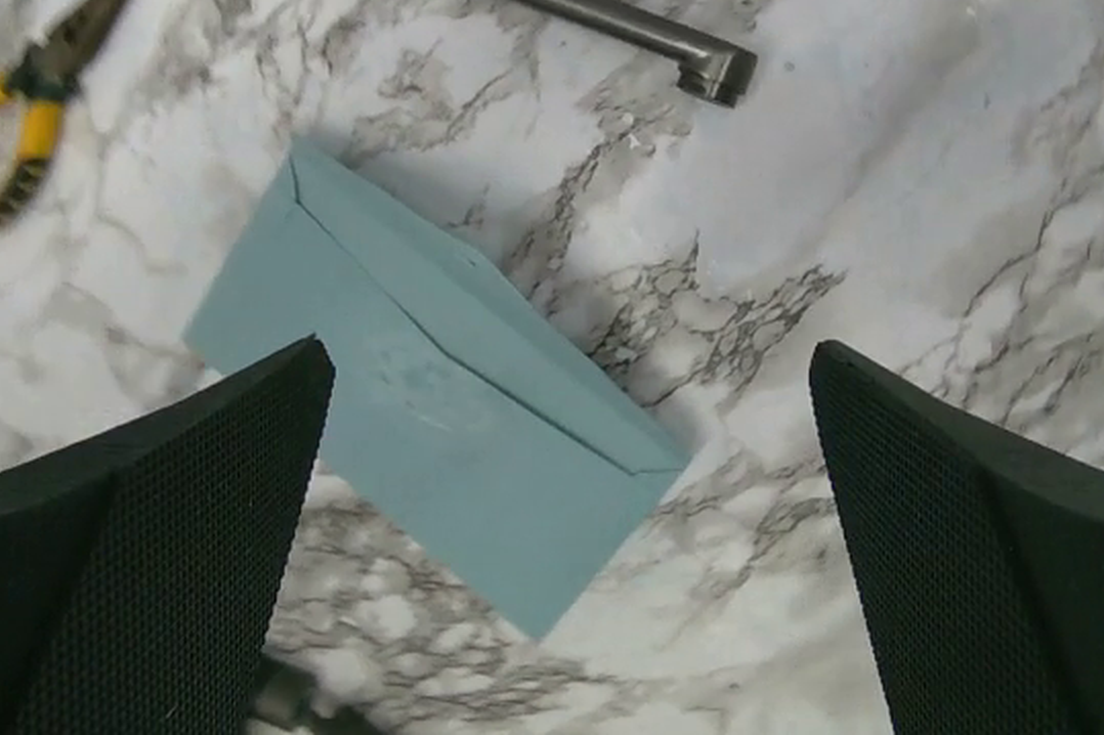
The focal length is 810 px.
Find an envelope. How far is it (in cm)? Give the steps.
Location: (482, 433)
Edge pixels: (249, 227), (619, 544)
Apparent span = sqrt((619 - 249)**2 + (544 - 227)**2) = 487 px
Physical span ~ 21.8 cm
Distance = focal length * physical span / apparent span = 810 * 21.8 / 487 = 36.3 cm
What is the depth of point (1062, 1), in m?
0.279
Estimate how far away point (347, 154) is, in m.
0.352
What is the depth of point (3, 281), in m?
0.408
